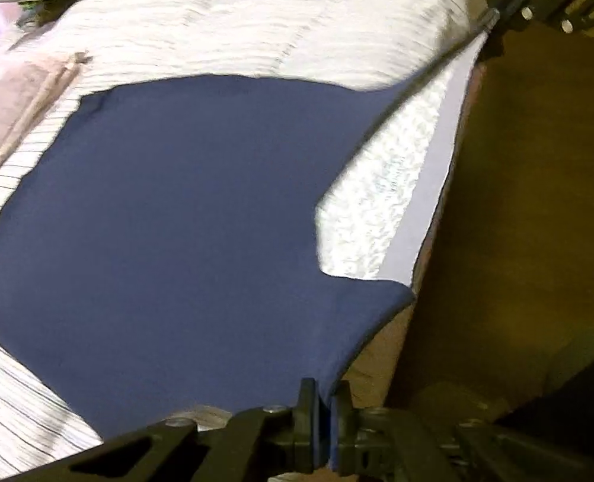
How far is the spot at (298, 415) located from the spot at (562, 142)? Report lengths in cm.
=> 129.1 centimetres
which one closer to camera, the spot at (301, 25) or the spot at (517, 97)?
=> the spot at (301, 25)
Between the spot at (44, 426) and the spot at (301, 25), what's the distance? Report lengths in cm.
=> 56.5 centimetres
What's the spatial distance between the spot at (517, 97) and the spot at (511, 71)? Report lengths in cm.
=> 15.1 centimetres
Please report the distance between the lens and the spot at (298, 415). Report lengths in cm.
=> 10.6 centimetres
